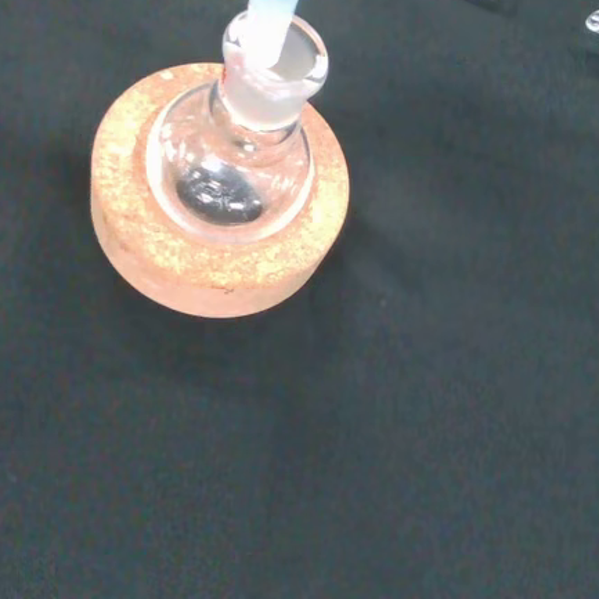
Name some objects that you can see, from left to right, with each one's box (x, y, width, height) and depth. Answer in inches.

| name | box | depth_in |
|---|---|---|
| round cork ring | [91, 64, 259, 254] | 9.8 |
| clear glass flask | [147, 12, 181, 231] | 9.8 |

